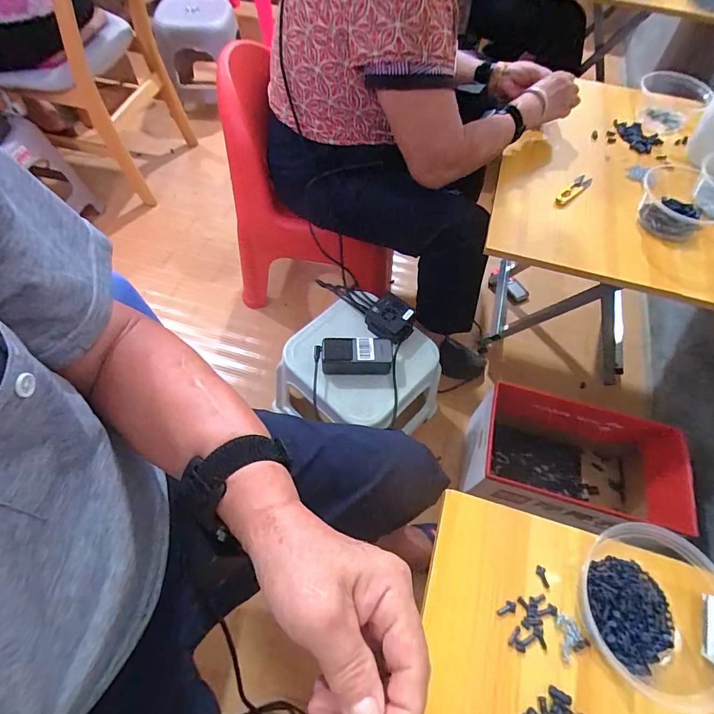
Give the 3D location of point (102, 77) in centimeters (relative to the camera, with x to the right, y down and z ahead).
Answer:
(-87.9, -96.7, 143.4)

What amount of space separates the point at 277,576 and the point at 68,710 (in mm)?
174

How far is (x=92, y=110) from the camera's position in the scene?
1268mm

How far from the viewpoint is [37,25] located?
105.6cm

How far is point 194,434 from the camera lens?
28.7 cm

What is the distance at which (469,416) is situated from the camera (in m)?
1.049

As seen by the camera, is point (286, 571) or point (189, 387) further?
point (189, 387)

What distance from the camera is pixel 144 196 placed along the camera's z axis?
1.464 m

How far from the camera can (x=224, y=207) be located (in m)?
1.494

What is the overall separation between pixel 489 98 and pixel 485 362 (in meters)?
0.627

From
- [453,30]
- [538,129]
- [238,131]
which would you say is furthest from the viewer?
[238,131]

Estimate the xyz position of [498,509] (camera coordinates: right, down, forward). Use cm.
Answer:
(15.2, 16.4, 44.7)

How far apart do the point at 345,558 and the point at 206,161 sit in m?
1.706

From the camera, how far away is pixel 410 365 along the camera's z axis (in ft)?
2.695

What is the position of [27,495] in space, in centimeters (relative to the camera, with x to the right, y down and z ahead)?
(-18.3, 7.7, 23.1)

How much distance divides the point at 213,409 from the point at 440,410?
0.822 m

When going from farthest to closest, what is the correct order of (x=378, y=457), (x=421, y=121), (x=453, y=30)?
(x=421, y=121) > (x=453, y=30) > (x=378, y=457)

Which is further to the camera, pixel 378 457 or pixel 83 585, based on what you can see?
pixel 378 457

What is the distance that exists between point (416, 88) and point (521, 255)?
327 mm

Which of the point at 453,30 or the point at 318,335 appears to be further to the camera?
the point at 318,335

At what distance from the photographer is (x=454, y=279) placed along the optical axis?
2.928ft

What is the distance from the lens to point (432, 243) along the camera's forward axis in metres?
0.857

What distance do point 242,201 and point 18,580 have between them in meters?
1.010
